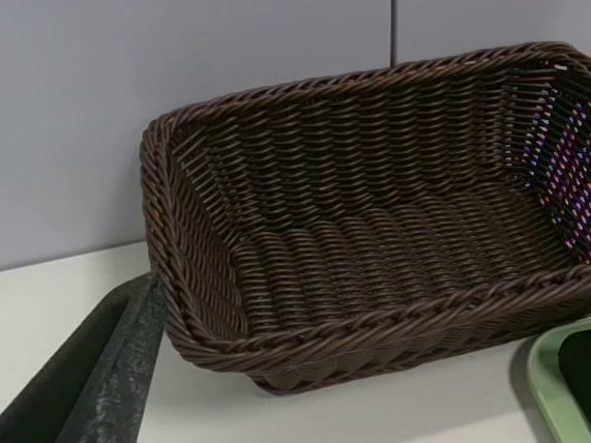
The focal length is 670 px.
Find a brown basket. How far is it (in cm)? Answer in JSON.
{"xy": [411, 209], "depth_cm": 49.2}
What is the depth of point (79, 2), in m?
0.36
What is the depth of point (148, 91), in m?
0.41
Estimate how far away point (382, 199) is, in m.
0.49
